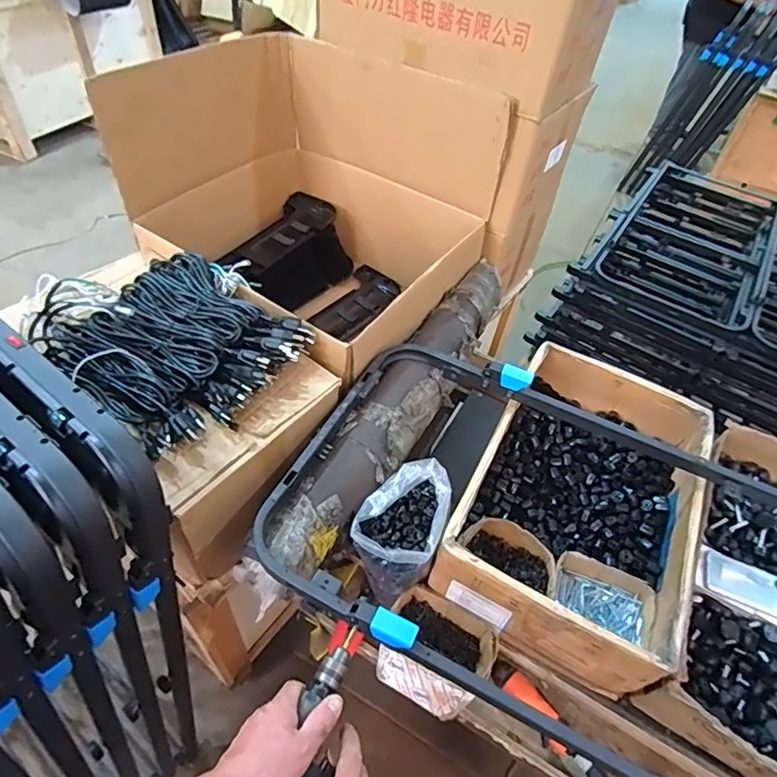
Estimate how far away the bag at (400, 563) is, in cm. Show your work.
Edges: (363, 569), (451, 488)
Physical size ≈ 19.8 cm
Size in the image = √((451 - 363)² + (569 - 488)²) = 120 px
Focal length ≈ 520 px
Depth = focal length · physical size / size in the image = 520 · 19.8 / 120 = 85.8 cm
